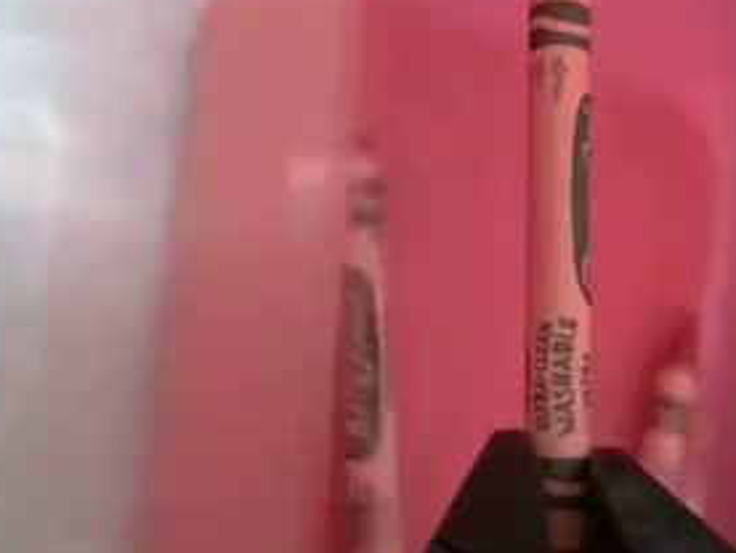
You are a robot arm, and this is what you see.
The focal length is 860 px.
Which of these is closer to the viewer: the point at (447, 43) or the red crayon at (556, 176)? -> red crayon at (556, 176)
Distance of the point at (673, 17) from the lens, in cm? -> 16.0
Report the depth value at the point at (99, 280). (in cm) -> 11.3
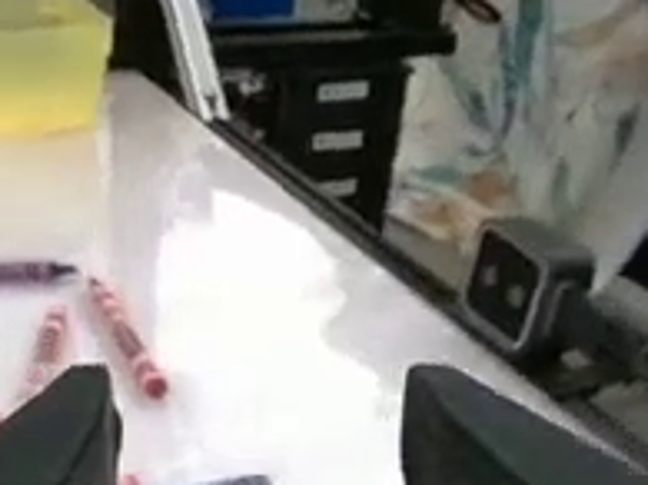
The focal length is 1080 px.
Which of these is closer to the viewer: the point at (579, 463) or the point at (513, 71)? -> point at (579, 463)
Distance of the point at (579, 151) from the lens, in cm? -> 242.4
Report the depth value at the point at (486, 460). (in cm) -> 8.7
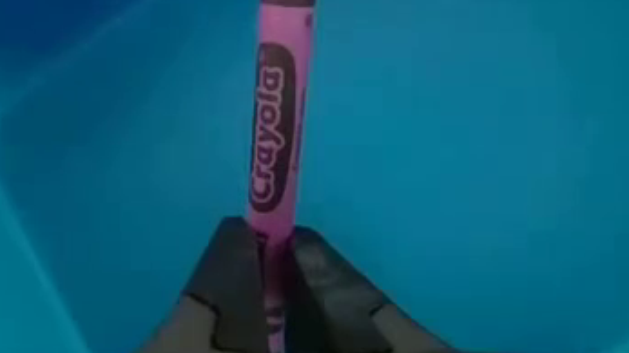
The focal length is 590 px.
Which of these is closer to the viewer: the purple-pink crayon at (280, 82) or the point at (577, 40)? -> purple-pink crayon at (280, 82)
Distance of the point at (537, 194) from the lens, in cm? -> 18.4
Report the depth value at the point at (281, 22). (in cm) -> 9.4
